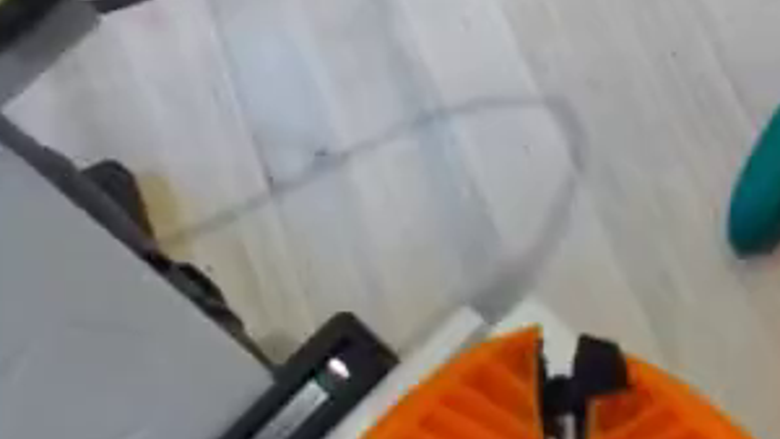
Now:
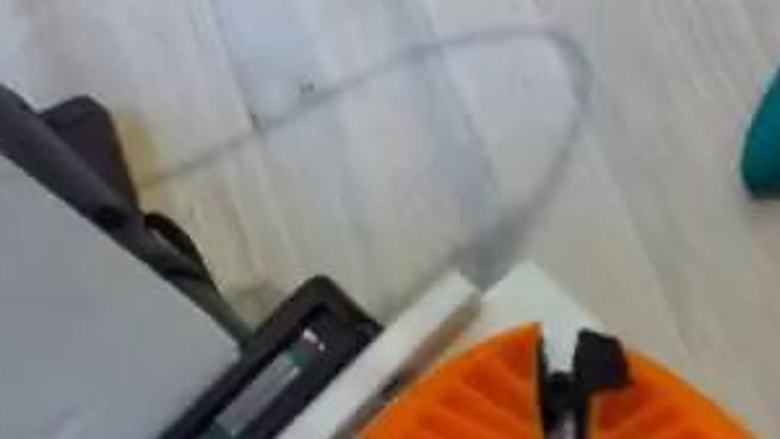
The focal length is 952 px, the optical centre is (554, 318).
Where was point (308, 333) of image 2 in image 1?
[334, 362]
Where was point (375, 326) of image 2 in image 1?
[393, 358]
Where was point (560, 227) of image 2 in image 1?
[558, 281]
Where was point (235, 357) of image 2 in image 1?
[269, 384]
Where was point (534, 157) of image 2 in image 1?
[533, 216]
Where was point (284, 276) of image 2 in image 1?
[299, 327]
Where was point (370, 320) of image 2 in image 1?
[388, 352]
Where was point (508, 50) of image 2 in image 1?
[509, 118]
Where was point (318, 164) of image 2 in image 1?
[330, 224]
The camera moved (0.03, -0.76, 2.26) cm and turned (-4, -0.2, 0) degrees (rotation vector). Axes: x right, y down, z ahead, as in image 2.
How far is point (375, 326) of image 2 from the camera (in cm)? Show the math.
In image 1: (393, 358)
Lens distortion: small
Without the rotation = (393, 358) rotated by (4, 0.2, 0) degrees = (396, 292)
Parallax in y = 292 - 326 = -34 px
Pixels from centre = 292 - 318 = -26 px
Depth = (focal length × move down - pixels from centre × move ahead) / parallax = (952 × (-0.76) - (-26) × 2.26) / (-34) = (-723.52 - (-58.76)) / (-34) = -664.76 / (-34) = 19.6 cm
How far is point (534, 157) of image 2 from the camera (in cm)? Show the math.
In image 1: (533, 216)
Lens distortion: small
Without the rotation = (533, 216) rotated by (4, 0.2, 0) degrees = (536, 148)
Parallax in y = 148 - 157 = -9 px, too small to triangulate
Estimated depth ≈ 40.7 cm
